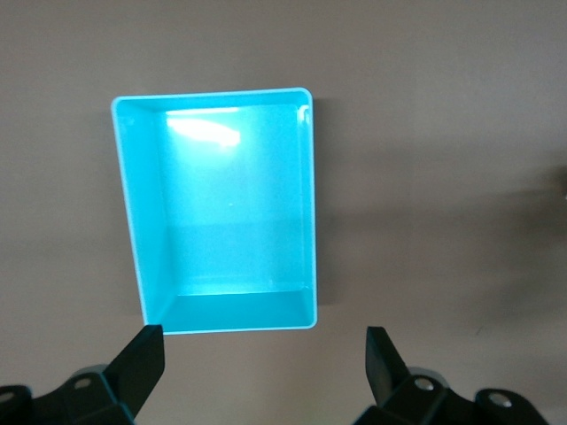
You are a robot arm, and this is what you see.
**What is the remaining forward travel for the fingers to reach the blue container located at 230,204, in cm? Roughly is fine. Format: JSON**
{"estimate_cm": 39}

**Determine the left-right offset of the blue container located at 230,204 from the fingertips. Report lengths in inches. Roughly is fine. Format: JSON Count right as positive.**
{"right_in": -3}

